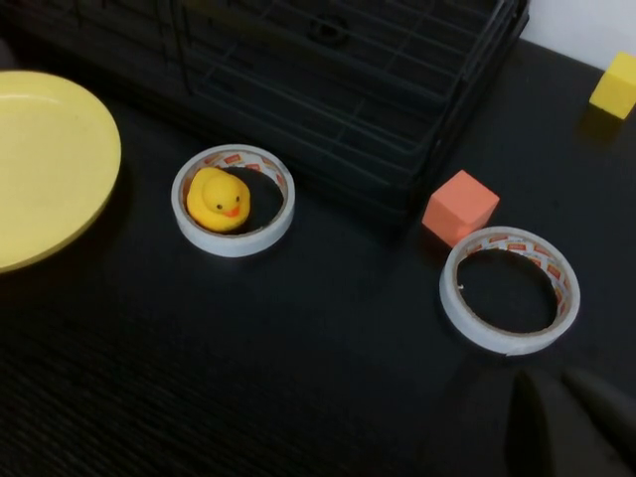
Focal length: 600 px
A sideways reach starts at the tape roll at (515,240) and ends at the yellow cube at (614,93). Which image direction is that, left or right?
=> right
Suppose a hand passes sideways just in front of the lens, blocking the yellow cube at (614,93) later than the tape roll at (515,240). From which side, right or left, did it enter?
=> left
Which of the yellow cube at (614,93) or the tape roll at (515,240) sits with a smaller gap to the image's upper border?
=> the yellow cube
